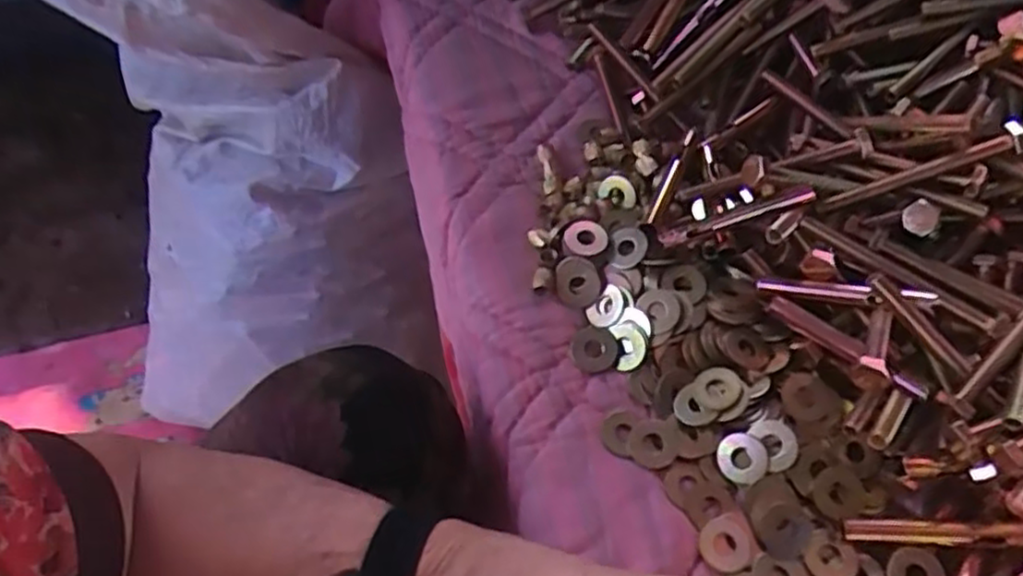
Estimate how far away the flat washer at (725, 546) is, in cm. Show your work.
Endpoints: (729, 512), (728, 573)
Real span ≈ 2.9 cm
Span in pixels = √((729 − 728)² + (573 − 512)²) = 61 px
Focal length ≈ 730 px
Distance = focal length × real span / span in pixels = 730 × 2.9 / 61 = 34.7 cm
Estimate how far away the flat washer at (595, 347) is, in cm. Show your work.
Endpoints: (570, 350), (620, 350)
Real span ≈ 2.7 cm
Span in pixels = 620 − 570 = 50 px
Distance = focal length × real span / span in pixels = 730 × 2.7 / 50 = 39.4 cm
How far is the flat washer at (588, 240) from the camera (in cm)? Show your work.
Endpoints: (561, 238), (609, 238)
Real span ≈ 2.7 cm
Span in pixels = 609 − 561 = 48 px
Distance = focal length × real span / span in pixels = 730 × 2.7 / 48 = 41.1 cm
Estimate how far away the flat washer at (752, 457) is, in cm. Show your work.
Endpoints: (716, 459), (768, 459)
Real span ≈ 2.6 cm
Span in pixels = 768 − 716 = 52 px
Distance = focal length × real span / span in pixels = 730 × 2.6 / 52 = 36.5 cm
